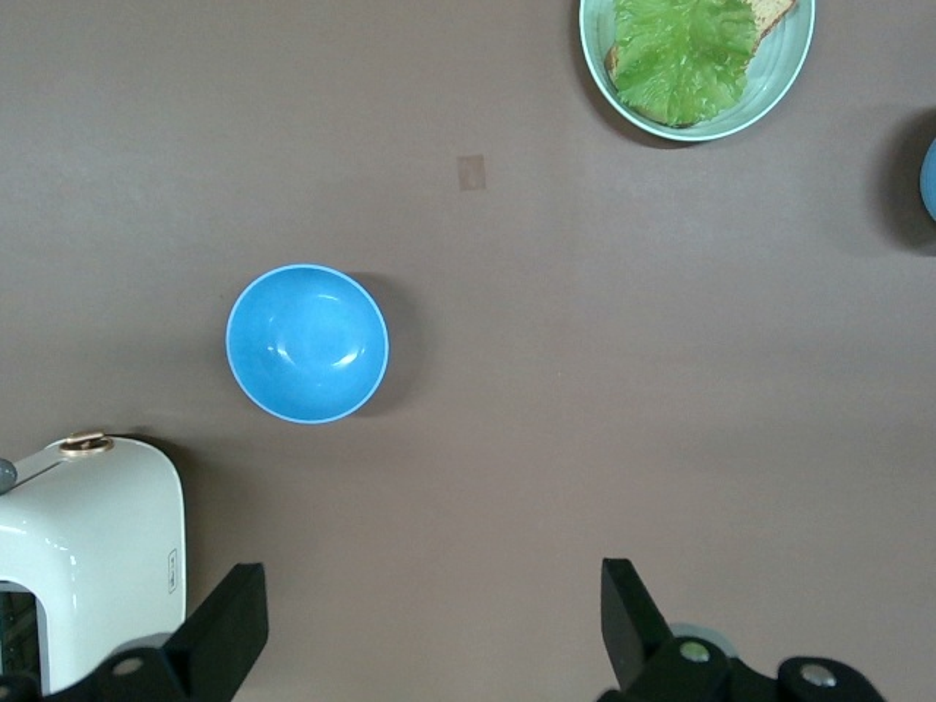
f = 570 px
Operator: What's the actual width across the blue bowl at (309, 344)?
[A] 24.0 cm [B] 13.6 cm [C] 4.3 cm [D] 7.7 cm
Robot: [B]
